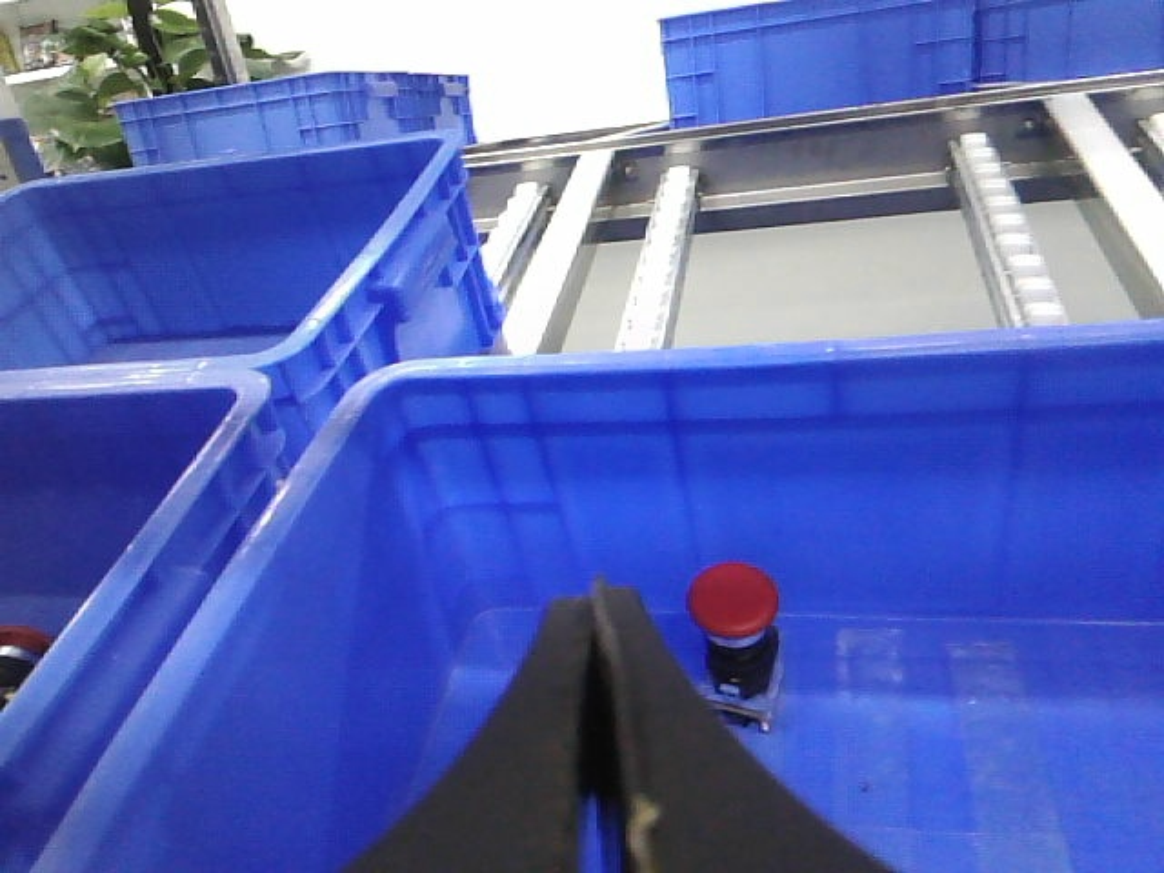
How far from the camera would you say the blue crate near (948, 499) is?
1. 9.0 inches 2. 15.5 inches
2.
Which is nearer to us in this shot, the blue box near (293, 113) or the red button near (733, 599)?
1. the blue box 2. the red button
2.
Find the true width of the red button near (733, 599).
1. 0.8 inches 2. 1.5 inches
2.
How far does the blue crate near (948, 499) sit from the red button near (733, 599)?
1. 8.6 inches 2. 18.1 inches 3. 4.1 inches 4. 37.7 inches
3.
